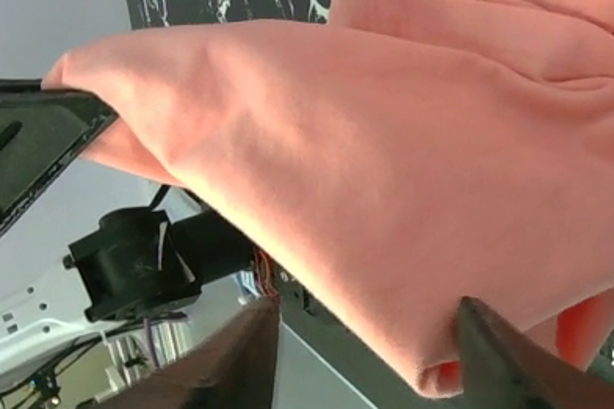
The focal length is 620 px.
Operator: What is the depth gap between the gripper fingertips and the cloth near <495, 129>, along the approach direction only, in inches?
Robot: I'd say 2.9 in.
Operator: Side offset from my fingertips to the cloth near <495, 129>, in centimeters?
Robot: About 4.2 cm right.
